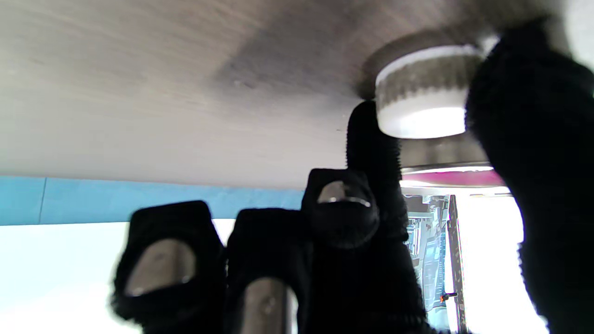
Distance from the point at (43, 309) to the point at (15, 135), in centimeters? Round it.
38 cm
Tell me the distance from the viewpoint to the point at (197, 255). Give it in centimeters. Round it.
7 cm
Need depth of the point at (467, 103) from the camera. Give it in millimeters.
66 mm
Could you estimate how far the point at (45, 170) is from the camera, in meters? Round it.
0.28 m
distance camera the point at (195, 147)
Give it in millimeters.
166 mm
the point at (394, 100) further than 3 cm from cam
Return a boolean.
true
